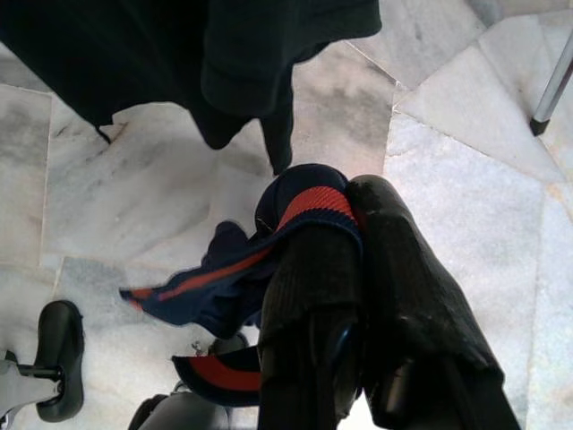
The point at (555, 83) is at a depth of 25.5 inches.
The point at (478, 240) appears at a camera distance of 27.2 inches.
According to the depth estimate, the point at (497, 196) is 27.8 inches from the camera.
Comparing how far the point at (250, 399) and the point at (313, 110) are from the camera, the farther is the point at (313, 110).
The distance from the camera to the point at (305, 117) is 27.9 inches.
